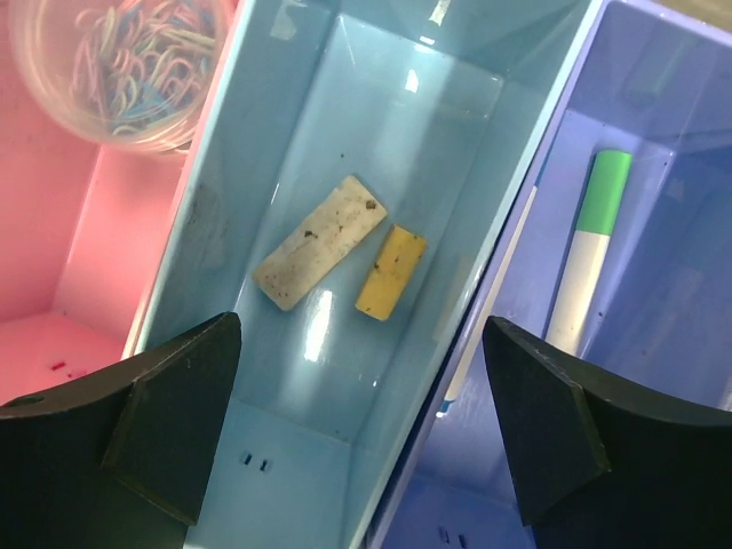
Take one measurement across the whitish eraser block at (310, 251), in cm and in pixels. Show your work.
Physical span ≈ 6.2 cm
Edges: (267, 295), (369, 193)
Apparent span = √((369 − 267)² + (295 − 193)²) = 144 px
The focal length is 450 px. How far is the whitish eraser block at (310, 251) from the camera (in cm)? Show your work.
Depth = focal length × physical span ÷ apparent span = 450 × 6.2 ÷ 144 = 19.4 cm
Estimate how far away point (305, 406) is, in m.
0.204
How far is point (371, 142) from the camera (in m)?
0.192
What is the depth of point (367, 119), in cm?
19.2
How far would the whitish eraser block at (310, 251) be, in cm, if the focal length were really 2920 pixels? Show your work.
Depth = focal length × physical span ÷ apparent span = 2920 × 6.2 ÷ 144 = 125.7 cm
